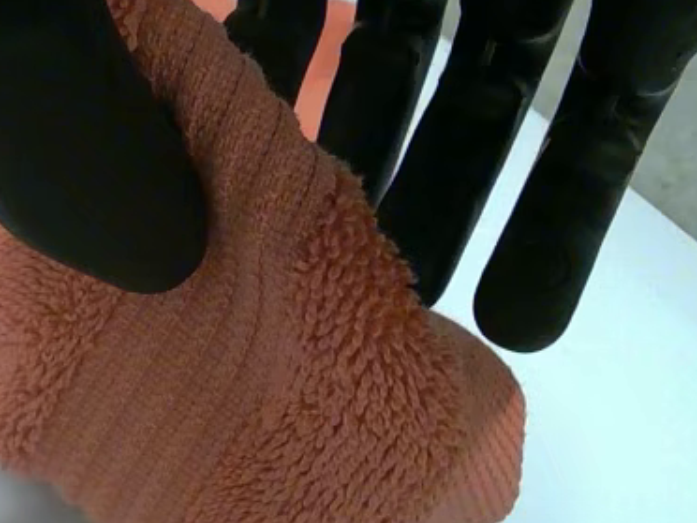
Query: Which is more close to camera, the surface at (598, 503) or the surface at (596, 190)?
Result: surface at (596, 190)
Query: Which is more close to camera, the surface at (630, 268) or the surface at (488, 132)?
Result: surface at (488, 132)
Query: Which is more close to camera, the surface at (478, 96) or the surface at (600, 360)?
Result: surface at (478, 96)
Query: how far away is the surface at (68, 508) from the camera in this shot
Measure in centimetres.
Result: 16.0
